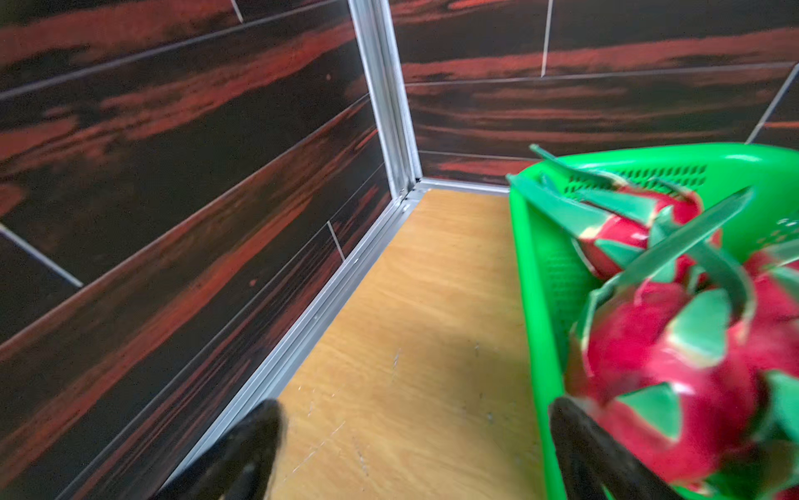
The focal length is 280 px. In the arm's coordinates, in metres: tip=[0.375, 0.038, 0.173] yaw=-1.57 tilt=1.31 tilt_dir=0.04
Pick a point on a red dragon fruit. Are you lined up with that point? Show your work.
Red dragon fruit: at (609, 221)
Going straight down, the gripper lands: below the image
Gap right in the image ≈ 0.159 m
Gap up in the image ≈ 0.151 m
Image right, in the arm's axes = (cos(yaw), sin(yaw)) = (cos(-1.57), sin(-1.57)) = (0.001, -1.000)
Image up, in the arm's axes = (-sin(yaw), cos(yaw)) = (1.000, 0.001)
Move = gap right · image right + gap up · image up = 0.159 · (0.001, -1.000) + 0.151 · (1.000, 0.001) = (0.151, -0.159) m
New position = tip + move = (0.375, 0.038) + (0.151, -0.159) = (0.526, -0.121) m
Distance to move = √(0.151² + (-0.159)²) = 0.219 m
Lined up (within 0.02 m)? 0.219 ≥ 0.02, so no
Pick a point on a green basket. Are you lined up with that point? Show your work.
Green basket: at (714, 169)
Going straight down, the gripper lands: below the image
Gap right in the image ≈ 0.288 m
Gap up in the image ≈ 0.212 m
Image right, in the arm's axes = (cos(yaw), sin(yaw)) = (cos(-1.57), sin(-1.57)) = (0.001, -1.000)
Image up, in the arm's axes = (-sin(yaw), cos(yaw)) = (1.000, 0.001)
Move = gap right · image right + gap up · image up = 0.288 · (0.001, -1.000) + 0.212 · (1.000, 0.001) = (0.212, -0.288) m
New position = tip + move = (0.375, 0.038) + (0.212, -0.288) = (0.587, -0.250) m
Distance to move = √(0.212² + (-0.288)²) = 0.358 m
Lined up (within 0.02 m)? 0.358 ≥ 0.02, so no
